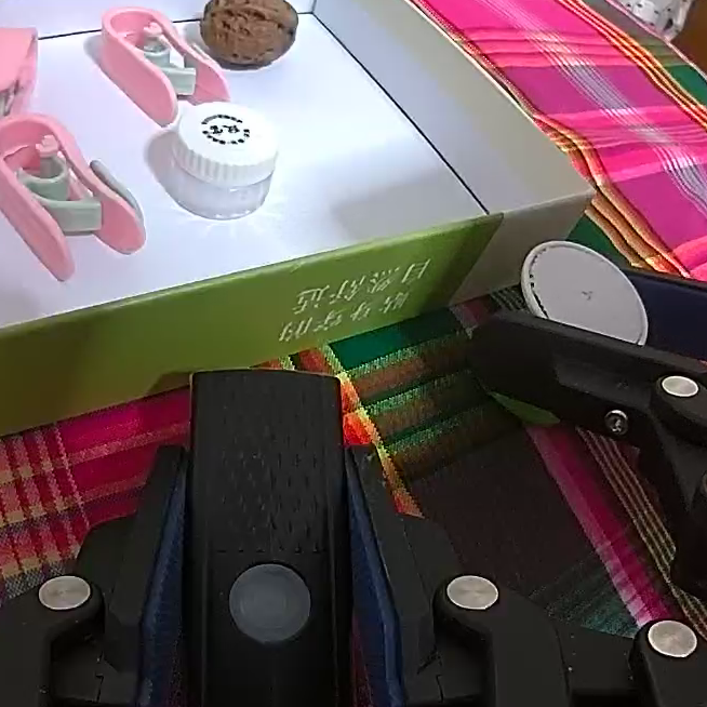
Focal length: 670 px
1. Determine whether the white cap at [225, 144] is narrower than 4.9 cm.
yep
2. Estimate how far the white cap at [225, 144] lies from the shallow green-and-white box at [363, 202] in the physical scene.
about 4.6 cm
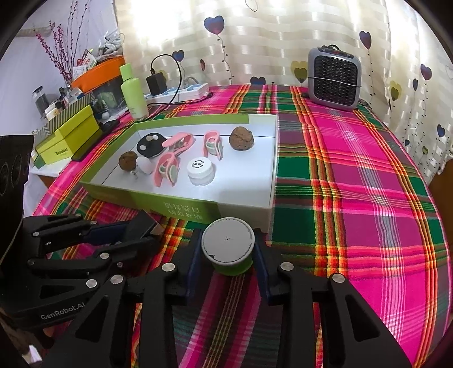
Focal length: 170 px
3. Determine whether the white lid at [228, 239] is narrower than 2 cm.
nope
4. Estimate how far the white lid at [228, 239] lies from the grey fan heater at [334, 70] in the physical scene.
about 36.2 cm
